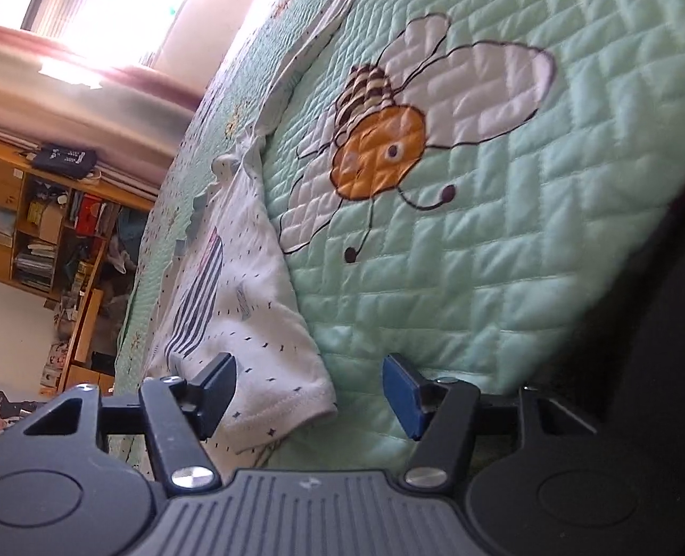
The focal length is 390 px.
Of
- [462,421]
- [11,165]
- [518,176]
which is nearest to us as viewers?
[462,421]

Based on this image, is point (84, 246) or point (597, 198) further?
point (84, 246)

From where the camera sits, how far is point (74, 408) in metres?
0.07

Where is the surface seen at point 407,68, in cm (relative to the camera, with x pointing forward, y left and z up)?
(19.5, -3.8, 11.5)

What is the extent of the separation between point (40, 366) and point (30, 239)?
0.90 meters

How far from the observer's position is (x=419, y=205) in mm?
162

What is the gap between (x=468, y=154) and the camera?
0.14 meters

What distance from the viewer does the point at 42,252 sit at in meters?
2.13

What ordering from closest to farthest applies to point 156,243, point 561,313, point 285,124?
point 561,313, point 285,124, point 156,243

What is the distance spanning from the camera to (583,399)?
9.4 centimetres

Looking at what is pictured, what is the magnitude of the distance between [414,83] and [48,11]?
3762 millimetres

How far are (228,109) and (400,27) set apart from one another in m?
0.62

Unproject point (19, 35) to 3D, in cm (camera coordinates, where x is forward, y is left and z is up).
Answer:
(152.4, 203.1, 155.2)

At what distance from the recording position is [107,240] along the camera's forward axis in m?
2.27

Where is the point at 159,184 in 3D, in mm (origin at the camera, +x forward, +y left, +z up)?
(2388, 1211, 618)

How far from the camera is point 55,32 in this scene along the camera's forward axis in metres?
2.18

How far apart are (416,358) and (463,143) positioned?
0.09 m

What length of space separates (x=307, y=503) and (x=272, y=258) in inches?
8.05

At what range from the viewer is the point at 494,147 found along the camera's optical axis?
0.441 feet

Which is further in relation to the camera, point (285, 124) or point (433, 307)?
point (285, 124)

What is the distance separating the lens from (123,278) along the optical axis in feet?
7.91

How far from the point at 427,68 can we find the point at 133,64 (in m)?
2.57

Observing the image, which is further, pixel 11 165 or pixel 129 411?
pixel 11 165
